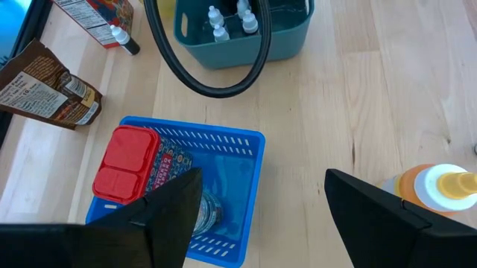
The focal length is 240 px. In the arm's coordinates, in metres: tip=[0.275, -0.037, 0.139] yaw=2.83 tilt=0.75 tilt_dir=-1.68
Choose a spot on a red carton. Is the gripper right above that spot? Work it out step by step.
Red carton: pixel (125, 158)
Where the gripper would land: (278, 209)
Gap right in the picture ≈ -0.122 m
Gap up in the picture ≈ 0.036 m
Picture right, in the arm's axes = (cos(yaw), sin(yaw)) = (cos(2.83), sin(2.83)) = (-0.952, 0.307)
Picture up, in the arm's axes = (-sin(yaw), cos(yaw)) = (-0.307, -0.952)
Move = gap right × picture right + gap up × picture up = -0.122 × (-0.952, 0.307) + 0.036 × (-0.307, -0.952) = (0.105, -0.072) m
Goal = tip + move = (0.275, -0.037) + (0.105, -0.072) = (0.380, -0.109) m
Length of the move = √(0.105² + (-0.072)²) = 0.127 m
Lined up (within 0.02 m)? 0.127 ≥ 0.02, so no
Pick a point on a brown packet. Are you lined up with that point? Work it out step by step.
Brown packet: pixel (48, 85)
Where the gripper would land: (278, 209)
Gap right in the picture ≈ -0.244 m
Gap up in the picture ≈ 0.131 m
Picture right, in the arm's axes = (cos(yaw), sin(yaw)) = (cos(2.83), sin(2.83)) = (-0.952, 0.307)
Picture up, in the arm's axes = (-sin(yaw), cos(yaw)) = (-0.307, -0.952)
Move = gap right × picture right + gap up × picture up = -0.244 × (-0.952, 0.307) + 0.131 × (-0.307, -0.952) = (0.192, -0.200) m
Goal = tip + move = (0.275, -0.037) + (0.192, -0.200) = (0.467, -0.237) m
Length of the move = √(0.192² + (-0.200)²) = 0.277 m
Lined up (within 0.02 m)? 0.277 ≥ 0.02, so no
